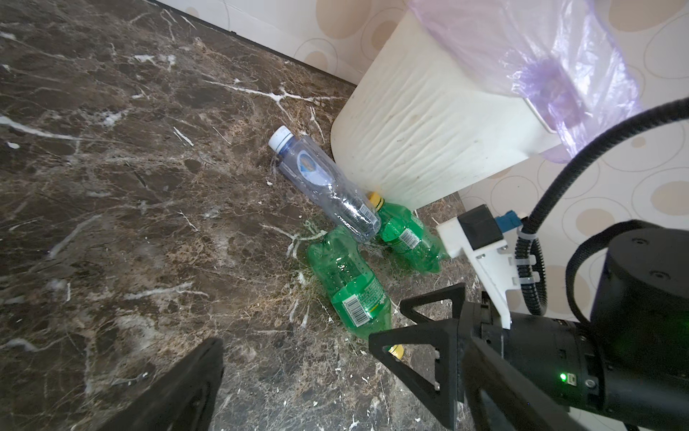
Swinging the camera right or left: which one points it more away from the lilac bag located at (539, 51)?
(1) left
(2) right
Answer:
(1) left
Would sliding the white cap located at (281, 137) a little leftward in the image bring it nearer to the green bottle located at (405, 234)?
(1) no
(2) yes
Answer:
(1) no
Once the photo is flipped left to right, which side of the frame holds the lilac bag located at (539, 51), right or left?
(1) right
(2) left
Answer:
(2) left
